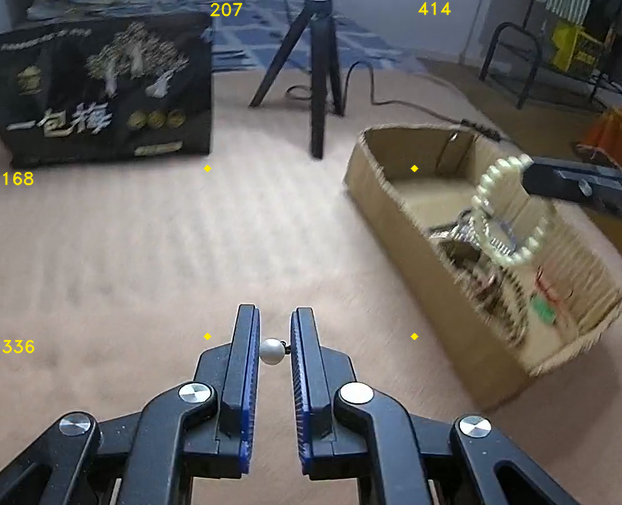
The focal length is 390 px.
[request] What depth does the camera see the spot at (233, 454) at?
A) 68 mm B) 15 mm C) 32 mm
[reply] A
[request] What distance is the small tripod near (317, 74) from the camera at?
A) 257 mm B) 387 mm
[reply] B
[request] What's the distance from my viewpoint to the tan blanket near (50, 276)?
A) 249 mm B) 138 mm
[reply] A
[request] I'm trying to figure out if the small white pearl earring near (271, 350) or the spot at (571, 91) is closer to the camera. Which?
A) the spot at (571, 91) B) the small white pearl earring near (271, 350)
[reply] B
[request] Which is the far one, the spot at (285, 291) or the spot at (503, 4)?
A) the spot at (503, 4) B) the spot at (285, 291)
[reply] A
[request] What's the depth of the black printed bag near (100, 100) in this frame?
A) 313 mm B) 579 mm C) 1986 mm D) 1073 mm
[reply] A
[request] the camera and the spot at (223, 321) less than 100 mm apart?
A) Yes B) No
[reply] B
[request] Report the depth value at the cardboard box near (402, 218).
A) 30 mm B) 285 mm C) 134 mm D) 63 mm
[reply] B
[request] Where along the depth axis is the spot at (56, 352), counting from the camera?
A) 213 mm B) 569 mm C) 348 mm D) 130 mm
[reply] A
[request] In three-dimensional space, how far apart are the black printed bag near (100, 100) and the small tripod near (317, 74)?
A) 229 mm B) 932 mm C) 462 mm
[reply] A
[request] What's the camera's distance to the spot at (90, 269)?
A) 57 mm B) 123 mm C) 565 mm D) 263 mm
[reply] D
